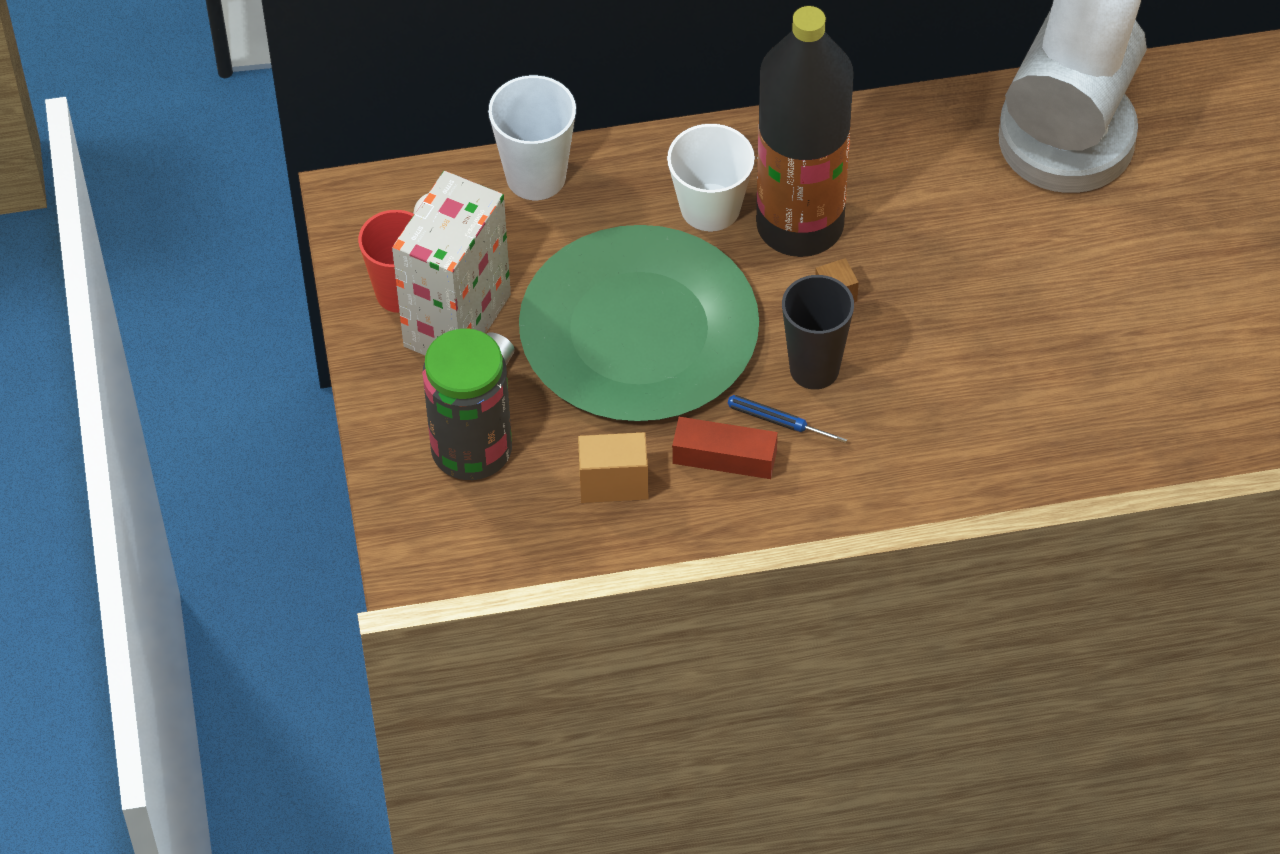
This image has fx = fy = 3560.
Quick one: depth of the spot at pixel (761, 252)?

Approximately 3.53 metres

Quick check: how far is the spot at pixel (1158, 32) from the box near (452, 262)?

Approximately 1.13 metres

How far is the bottle near (803, 139) from where the picture was taken?

Approximately 3.37 metres

whether the spot at pixel (622, 449) is farther from the viewer than the spot at pixel (1158, 32)
Answer yes or no.

No

Of the spot at pixel (1037, 19) and the box near (452, 262), which has the smaller depth?

The box near (452, 262)

I want to know how far the block near (613, 467) is from the camera.

Approximately 3.32 metres

Tell me how far into the scene the jar near (467, 404) sits, measured from the camera.

Approximately 3.28 metres

